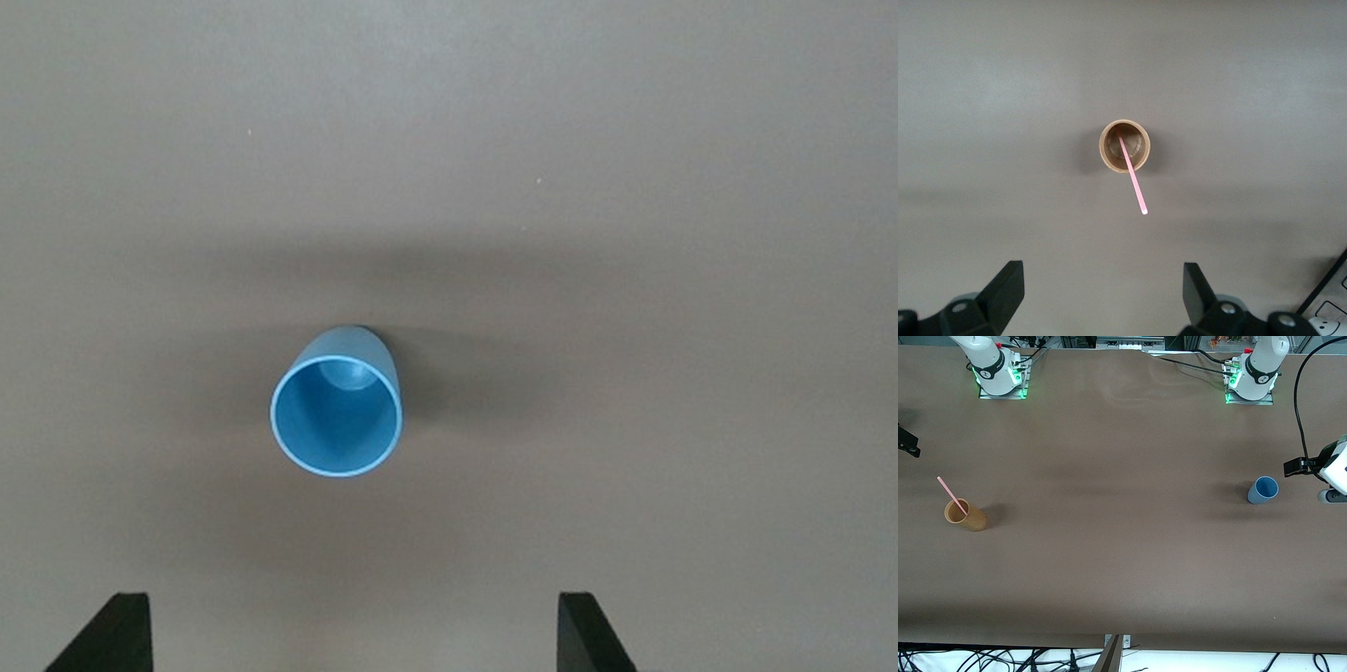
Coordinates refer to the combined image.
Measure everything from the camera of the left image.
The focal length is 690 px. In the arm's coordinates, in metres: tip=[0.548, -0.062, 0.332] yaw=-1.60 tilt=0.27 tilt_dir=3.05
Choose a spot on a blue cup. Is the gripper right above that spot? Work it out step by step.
Blue cup: at (335, 415)
Going straight down, the gripper lands at: (392, 269)
Gap right in the picture ≈ -0.043 m
Gap up in the picture ≈ -0.102 m
Picture right, in the arm's axes = (cos(yaw), sin(yaw)) = (cos(-1.60), sin(-1.60)) = (-0.029, -1.000)
Picture up, in the arm's axes = (-sin(yaw), cos(yaw)) = (1.000, -0.029)
Move = gap right × picture right + gap up × picture up = -0.043 × (-0.029, -1.000) + (-0.102) × (1.000, -0.029) = (-0.101, 0.046) m
Target = tip + move = (0.548, -0.062) + (-0.101, 0.046) = (0.447, -0.016) m
Length of the move = √((-0.101)² + 0.046²) = 0.111 m
Lined up (within 0.02 m)? 0.111 ≥ 0.02, so no
